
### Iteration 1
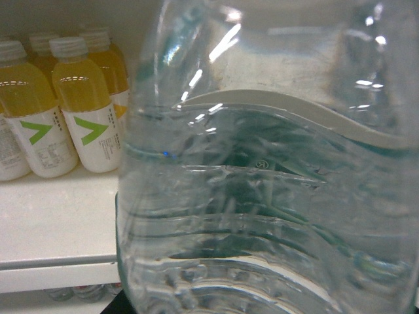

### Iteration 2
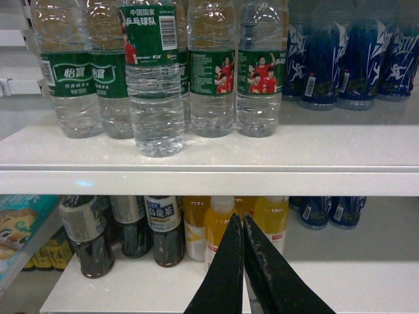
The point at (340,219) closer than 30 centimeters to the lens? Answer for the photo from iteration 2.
nope
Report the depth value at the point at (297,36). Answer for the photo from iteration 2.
The point at (297,36) sits about 48.2 centimeters away.
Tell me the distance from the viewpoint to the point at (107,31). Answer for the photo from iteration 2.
The camera is 30.9 centimeters from the point at (107,31).
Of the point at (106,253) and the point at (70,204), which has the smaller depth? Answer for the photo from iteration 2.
It looks like the point at (70,204) is nearer.
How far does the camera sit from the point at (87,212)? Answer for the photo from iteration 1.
The depth is 33.5 centimeters.
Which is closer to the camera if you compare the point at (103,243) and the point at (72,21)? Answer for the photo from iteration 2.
That's the point at (72,21).
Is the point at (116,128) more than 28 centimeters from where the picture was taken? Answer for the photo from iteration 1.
yep
